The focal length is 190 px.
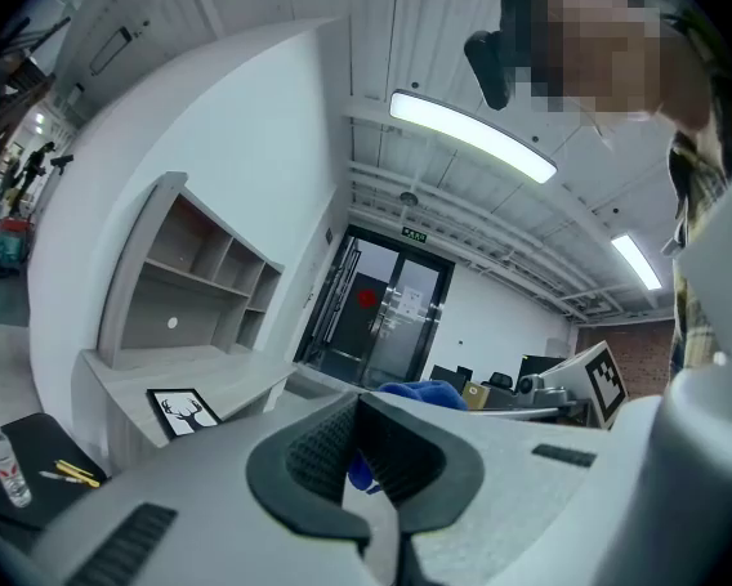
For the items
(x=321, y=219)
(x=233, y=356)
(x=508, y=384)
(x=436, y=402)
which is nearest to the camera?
(x=436, y=402)

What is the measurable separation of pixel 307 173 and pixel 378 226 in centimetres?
202.7

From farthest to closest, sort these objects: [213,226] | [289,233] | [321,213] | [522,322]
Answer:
[522,322] → [321,213] → [289,233] → [213,226]

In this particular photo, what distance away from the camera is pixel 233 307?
0.925m

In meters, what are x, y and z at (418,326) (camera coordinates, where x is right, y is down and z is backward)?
(0.832, 0.530, -3.013)

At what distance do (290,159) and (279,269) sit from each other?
27.97 inches

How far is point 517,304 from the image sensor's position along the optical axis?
9.959ft

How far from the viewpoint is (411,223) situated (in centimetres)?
285.6

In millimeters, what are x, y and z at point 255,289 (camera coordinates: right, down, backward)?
(-741, -31, -1199)

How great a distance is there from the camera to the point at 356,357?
9.460ft

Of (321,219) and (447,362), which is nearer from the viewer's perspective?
(321,219)

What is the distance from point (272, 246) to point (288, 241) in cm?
21.2

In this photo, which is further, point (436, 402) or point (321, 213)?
point (321, 213)

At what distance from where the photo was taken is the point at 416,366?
2.863 m

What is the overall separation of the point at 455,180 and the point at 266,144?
1.909 m

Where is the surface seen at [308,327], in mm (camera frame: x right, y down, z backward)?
(-872, 528, -2847)

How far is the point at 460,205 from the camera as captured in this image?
2.024 metres

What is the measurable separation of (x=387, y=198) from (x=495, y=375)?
298.2 cm

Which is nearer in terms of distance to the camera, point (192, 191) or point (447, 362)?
point (192, 191)

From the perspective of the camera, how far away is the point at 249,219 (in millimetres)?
910

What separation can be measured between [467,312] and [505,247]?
3.808 ft

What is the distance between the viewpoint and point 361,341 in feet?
9.637

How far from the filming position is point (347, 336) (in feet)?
9.655
